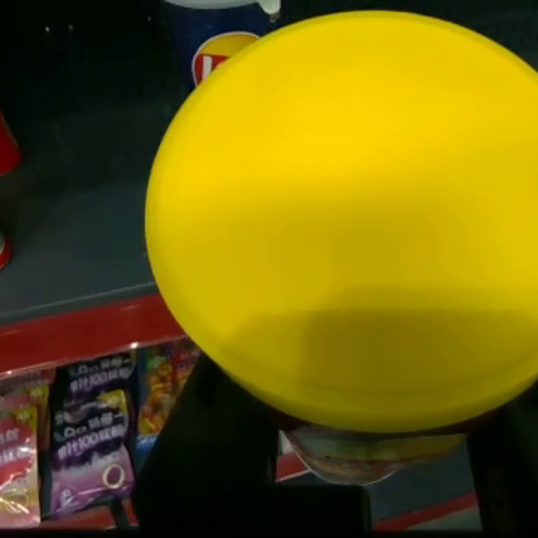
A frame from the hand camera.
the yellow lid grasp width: 0.06 meters
